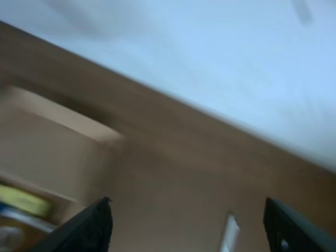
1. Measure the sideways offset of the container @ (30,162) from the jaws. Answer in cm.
24.9 centimetres to the left
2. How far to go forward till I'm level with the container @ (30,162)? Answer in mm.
around 223 millimetres
